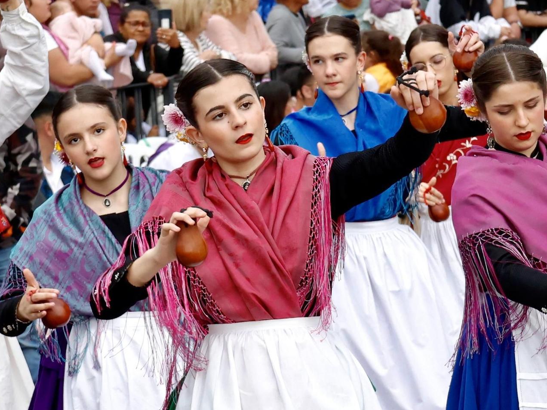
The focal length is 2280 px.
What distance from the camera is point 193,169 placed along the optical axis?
288 inches

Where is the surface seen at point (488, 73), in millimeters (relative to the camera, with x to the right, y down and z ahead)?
(741, -454, 7855)

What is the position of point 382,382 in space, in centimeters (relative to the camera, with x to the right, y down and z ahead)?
(51, 83, 1067)

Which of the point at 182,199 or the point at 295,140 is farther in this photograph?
the point at 295,140

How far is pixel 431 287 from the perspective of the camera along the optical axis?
439 inches

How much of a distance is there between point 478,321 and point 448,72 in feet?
15.5

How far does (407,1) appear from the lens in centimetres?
2013

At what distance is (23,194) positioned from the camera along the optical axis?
43.9 ft

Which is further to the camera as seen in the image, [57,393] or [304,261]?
[57,393]

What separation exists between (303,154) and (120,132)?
209 centimetres

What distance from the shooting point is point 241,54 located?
17934 millimetres

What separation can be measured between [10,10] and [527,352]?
359 cm

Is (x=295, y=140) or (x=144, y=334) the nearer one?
(x=144, y=334)

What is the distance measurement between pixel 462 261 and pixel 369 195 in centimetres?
86

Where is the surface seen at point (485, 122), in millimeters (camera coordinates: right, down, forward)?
(761, -296, 8200)

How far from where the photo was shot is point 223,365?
6825 mm

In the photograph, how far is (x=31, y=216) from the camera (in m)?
13.7

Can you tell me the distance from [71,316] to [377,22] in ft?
37.9

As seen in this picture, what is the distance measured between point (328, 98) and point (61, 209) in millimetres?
2452

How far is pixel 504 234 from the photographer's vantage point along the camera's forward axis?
7513 mm

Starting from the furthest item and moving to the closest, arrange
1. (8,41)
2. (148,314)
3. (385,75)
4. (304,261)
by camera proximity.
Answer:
(385,75), (8,41), (148,314), (304,261)

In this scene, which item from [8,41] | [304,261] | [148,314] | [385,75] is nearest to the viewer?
[304,261]

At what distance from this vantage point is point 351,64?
35.9 ft
